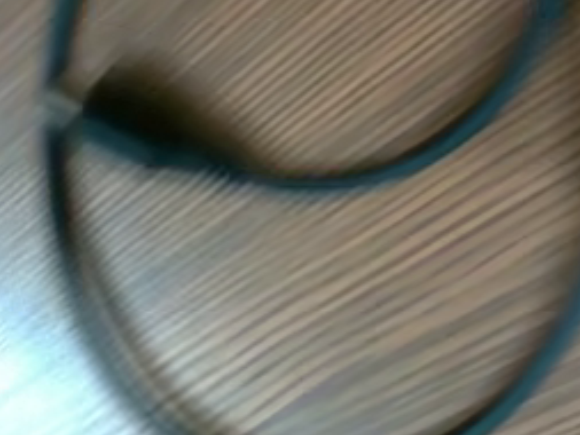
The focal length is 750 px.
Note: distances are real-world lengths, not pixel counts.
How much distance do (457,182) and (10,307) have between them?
5.02 inches

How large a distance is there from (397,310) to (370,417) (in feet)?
0.097

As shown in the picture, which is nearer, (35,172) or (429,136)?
(429,136)

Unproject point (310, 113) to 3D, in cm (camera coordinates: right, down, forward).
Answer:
(0.4, -2.5, 18.3)

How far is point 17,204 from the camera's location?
0.664 ft

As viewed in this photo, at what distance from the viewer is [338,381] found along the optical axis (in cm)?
19.1

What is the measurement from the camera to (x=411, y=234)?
7.17 inches

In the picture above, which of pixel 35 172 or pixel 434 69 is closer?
pixel 434 69

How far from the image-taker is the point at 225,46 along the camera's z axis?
0.608 feet

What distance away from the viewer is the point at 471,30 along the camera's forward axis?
17.4 cm

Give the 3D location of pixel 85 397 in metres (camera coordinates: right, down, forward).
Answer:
(-0.059, 0.052, 0.206)

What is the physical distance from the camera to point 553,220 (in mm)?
175

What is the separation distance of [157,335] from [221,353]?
19 millimetres

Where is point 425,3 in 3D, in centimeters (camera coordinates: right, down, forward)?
(3.0, -4.8, 17.5)

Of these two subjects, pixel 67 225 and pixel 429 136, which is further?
pixel 67 225

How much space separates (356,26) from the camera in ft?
0.586

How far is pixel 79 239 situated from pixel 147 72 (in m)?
0.049

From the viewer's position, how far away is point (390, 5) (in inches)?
6.95

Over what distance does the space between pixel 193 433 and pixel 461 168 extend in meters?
0.100

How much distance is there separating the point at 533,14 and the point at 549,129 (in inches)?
0.99

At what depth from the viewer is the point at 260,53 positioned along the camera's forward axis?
0.184 meters
